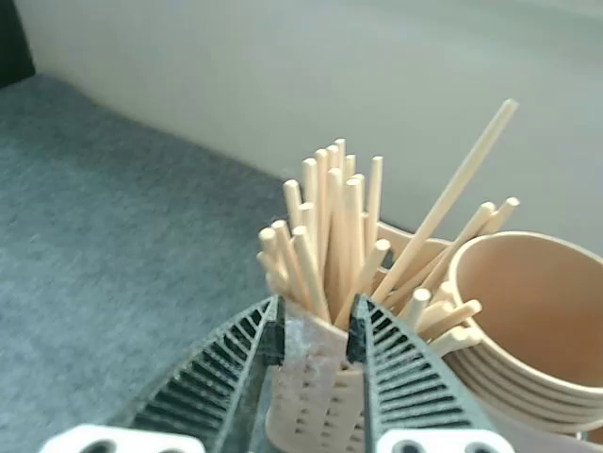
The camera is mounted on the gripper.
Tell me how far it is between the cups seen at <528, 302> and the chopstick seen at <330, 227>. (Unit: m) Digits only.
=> 0.100
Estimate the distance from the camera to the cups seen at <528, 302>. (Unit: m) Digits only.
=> 0.200
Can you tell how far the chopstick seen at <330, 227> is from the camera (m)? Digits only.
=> 0.186
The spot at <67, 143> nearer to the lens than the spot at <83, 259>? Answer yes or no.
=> no
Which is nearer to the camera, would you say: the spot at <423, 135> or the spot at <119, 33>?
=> spot at <423, 135>
